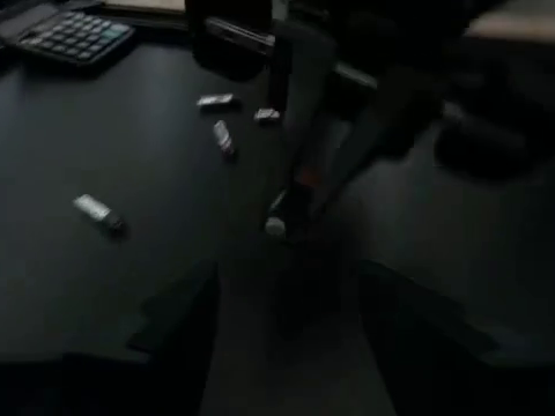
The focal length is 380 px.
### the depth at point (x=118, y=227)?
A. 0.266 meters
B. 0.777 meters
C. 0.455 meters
A

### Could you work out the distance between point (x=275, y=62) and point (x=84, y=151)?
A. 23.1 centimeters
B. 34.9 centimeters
A

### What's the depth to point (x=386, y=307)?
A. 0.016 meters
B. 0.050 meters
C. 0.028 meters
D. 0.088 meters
D

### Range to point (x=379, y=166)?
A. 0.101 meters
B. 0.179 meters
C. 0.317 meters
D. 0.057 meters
C

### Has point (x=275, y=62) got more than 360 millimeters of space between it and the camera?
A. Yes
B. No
B

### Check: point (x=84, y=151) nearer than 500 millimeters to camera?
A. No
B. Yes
B

